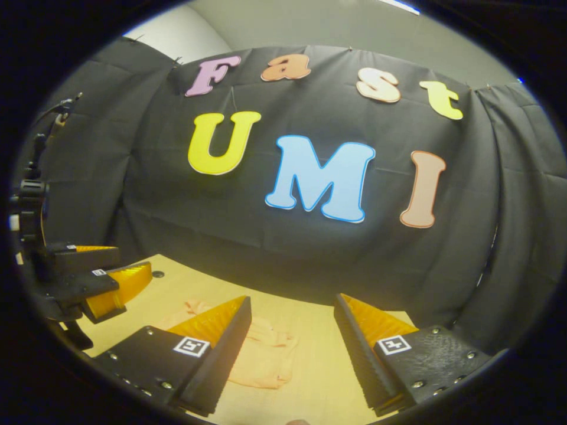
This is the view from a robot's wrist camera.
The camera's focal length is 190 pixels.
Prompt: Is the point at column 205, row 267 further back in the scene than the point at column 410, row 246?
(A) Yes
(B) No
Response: (A)

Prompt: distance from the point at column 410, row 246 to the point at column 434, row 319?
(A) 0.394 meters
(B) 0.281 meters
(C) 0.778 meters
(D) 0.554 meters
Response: (A)

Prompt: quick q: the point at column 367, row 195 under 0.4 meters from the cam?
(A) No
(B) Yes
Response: (A)

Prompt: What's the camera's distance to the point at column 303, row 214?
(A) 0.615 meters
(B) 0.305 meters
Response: (A)

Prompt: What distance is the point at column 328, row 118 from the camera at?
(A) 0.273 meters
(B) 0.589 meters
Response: (B)

